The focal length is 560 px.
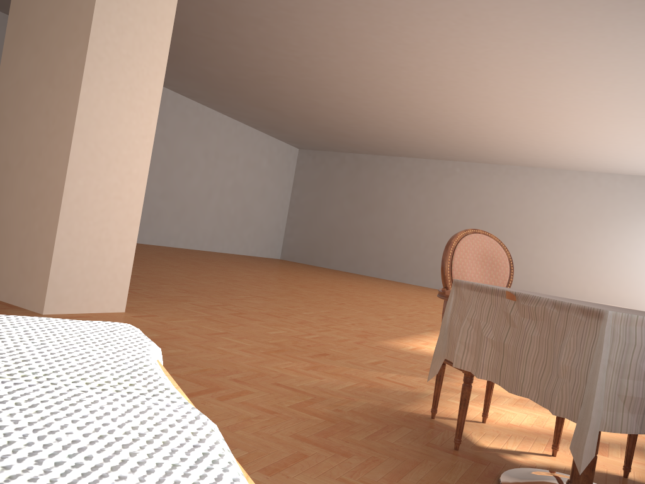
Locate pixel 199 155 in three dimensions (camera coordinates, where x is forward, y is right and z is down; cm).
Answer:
(1561, -342, -259)

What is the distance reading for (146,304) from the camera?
458 centimetres

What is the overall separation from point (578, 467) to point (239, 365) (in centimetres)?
197

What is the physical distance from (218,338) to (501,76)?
7.53 m

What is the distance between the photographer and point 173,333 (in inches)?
142

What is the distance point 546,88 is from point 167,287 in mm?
7204

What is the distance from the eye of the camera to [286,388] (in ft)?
8.98

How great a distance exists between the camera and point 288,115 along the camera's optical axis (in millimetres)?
14915

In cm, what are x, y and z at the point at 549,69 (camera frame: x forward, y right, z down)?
(862, 350, -277)

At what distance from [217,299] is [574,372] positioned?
4557 millimetres

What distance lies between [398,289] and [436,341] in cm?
802

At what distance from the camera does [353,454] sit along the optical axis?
200cm

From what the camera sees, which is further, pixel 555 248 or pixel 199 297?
pixel 555 248

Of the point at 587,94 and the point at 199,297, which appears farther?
the point at 587,94

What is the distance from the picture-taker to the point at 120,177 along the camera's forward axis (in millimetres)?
3855

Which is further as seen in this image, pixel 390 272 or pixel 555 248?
pixel 390 272

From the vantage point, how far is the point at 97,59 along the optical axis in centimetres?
356

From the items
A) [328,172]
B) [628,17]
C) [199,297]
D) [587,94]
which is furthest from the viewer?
[328,172]

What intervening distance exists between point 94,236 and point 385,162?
1531cm

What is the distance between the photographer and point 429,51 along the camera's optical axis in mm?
8759

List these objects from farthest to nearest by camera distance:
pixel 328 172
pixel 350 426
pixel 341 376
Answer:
1. pixel 328 172
2. pixel 341 376
3. pixel 350 426

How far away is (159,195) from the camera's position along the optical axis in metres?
14.5

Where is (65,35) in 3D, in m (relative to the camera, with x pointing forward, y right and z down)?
(3.60, -1.65, -1.37)
